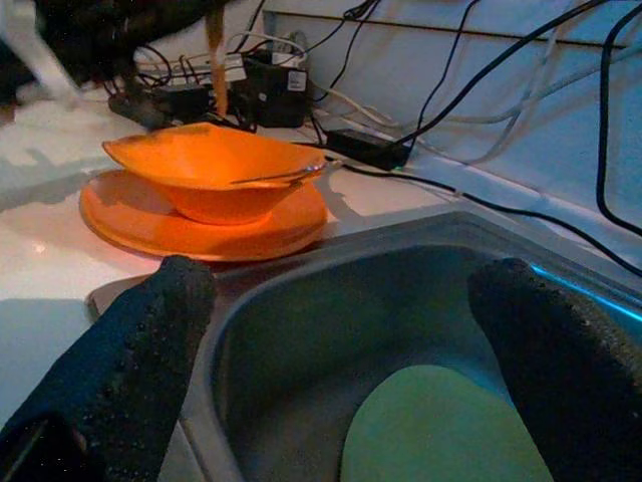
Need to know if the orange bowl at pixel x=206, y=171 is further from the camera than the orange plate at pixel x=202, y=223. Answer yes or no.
Yes
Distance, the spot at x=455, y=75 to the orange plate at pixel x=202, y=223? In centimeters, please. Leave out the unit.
37.4
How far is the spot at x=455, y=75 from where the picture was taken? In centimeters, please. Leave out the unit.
51.4
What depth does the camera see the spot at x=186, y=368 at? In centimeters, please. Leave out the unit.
8.4
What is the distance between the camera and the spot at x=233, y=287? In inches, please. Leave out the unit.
11.7
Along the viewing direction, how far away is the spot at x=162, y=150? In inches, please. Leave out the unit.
16.0
